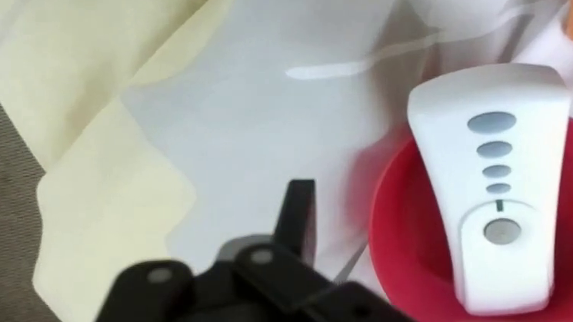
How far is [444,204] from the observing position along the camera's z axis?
22.5cm

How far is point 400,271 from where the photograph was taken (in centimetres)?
26.8

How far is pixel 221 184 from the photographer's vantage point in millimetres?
252

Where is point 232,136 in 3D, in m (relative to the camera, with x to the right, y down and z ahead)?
(-0.022, -0.010, 0.240)

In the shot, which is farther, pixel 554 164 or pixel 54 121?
pixel 54 121

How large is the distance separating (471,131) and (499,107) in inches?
0.53

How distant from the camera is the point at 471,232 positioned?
0.23 metres

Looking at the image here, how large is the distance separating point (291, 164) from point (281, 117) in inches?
0.93

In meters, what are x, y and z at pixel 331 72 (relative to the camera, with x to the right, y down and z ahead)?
(0.019, -0.036, 0.228)

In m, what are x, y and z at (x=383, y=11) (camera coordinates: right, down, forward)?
(0.040, -0.061, 0.227)

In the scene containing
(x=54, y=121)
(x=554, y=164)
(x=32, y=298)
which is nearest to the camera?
(x=554, y=164)

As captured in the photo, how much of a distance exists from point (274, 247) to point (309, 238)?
0.02m

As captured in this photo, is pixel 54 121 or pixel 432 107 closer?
pixel 432 107

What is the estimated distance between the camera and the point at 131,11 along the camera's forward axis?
263 mm

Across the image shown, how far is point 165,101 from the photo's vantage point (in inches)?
9.60

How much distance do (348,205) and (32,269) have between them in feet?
3.55

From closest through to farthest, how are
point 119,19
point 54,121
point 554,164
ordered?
point 554,164, point 119,19, point 54,121

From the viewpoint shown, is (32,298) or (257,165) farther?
(32,298)

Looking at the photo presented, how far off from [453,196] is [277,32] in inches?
3.75

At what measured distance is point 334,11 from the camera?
0.22m

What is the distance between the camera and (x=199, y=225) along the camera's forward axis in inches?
10.39

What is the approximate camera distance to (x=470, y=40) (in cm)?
24.6

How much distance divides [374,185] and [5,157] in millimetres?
1010
